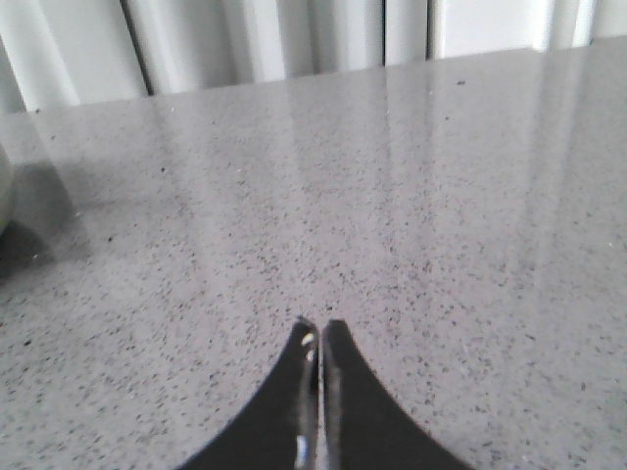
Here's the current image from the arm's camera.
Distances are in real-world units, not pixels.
dist pixel (x=247, y=328) to pixel (x=233, y=69):
44.6 centimetres
proximity winner pixel (x=247, y=328) vs pixel (x=212, y=248):
pixel (x=247, y=328)
point-to-point distance pixel (x=193, y=450)–pixel (x=570, y=180):
27.7 centimetres
more remote of pixel (x=588, y=270) and pixel (x=570, y=180):
pixel (x=570, y=180)
